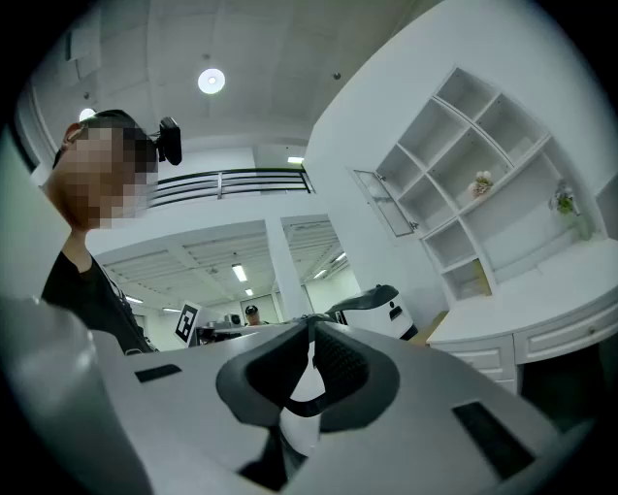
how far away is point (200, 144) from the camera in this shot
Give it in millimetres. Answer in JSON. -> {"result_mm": 2695}
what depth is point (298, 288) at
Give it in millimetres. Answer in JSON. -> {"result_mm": 1744}
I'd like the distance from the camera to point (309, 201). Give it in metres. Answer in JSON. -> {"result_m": 2.378}
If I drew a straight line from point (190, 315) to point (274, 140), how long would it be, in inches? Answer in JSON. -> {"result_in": 175.0}
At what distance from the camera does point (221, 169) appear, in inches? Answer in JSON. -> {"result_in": 109.9}
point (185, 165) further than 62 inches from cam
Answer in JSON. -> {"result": true}
